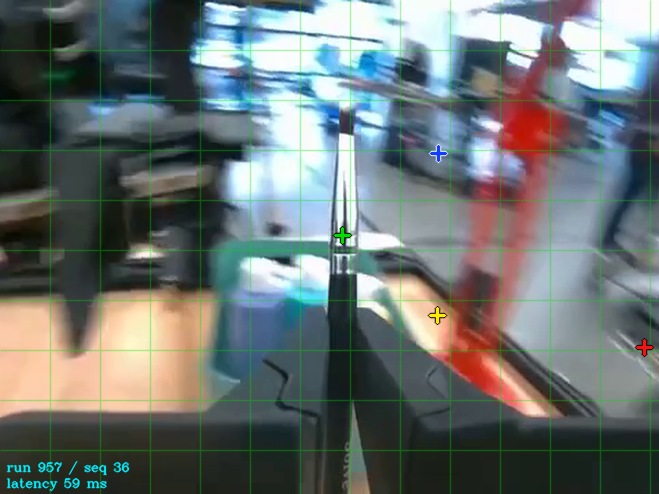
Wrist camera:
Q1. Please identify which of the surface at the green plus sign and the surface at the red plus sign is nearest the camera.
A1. the surface at the green plus sign

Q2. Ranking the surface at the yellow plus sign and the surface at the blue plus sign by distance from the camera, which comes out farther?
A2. the surface at the blue plus sign

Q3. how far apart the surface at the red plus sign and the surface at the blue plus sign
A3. roughly 296.5 centimeters

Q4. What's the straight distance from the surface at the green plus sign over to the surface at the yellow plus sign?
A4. roughly 59.4 centimeters

